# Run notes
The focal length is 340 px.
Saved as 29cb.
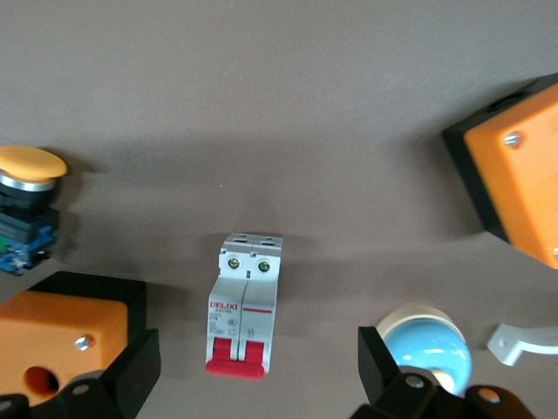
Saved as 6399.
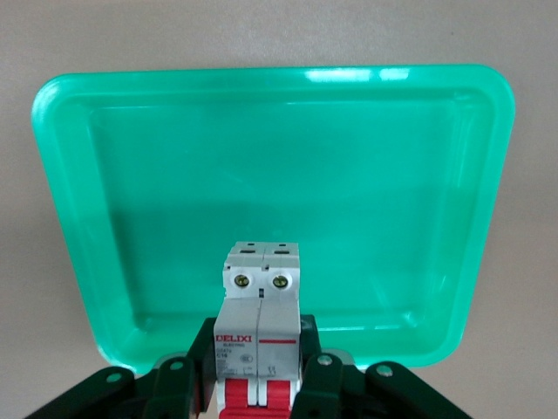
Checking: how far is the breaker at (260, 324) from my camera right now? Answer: 5.6 inches.
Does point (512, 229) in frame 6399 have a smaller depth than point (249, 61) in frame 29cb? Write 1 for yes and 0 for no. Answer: 0
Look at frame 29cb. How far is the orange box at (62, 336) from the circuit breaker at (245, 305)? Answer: 4.2 inches.
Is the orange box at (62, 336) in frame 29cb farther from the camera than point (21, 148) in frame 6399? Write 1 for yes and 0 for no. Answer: 0
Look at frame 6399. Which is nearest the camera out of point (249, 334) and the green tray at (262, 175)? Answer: Point (249, 334).
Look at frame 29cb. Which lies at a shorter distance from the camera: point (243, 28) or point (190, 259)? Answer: Point (243, 28).
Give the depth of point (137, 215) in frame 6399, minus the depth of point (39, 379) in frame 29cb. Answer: 3.3 inches.
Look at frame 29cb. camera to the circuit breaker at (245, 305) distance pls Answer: 7.0 inches.
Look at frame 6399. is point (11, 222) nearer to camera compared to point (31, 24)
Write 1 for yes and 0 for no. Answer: 0
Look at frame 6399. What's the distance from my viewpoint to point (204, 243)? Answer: 11.7 inches.
